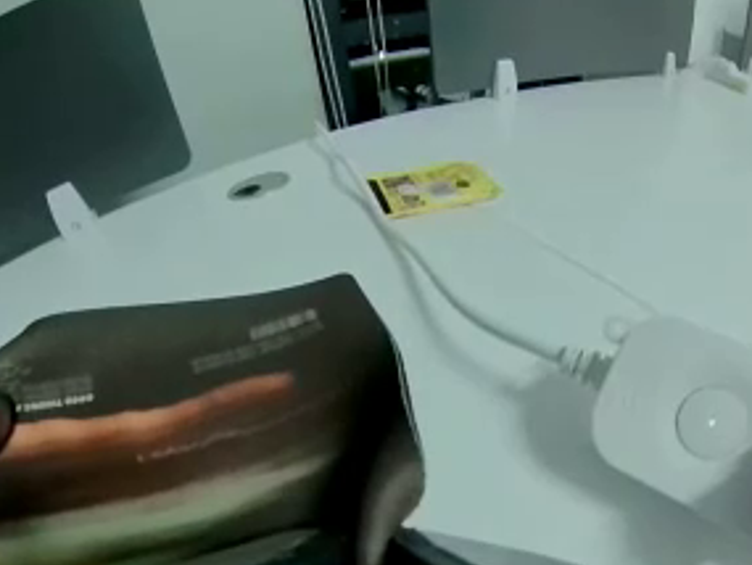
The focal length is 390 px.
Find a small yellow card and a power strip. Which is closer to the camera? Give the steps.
Small yellow card: pixel (434, 188), depth ≈ 30.8 cm
Power strip: pixel (697, 418), depth ≈ 9.7 cm
Compare the depths: 9.7 < 30.8
Answer: power strip
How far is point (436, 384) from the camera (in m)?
0.172
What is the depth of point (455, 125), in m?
0.455
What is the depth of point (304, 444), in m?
0.146
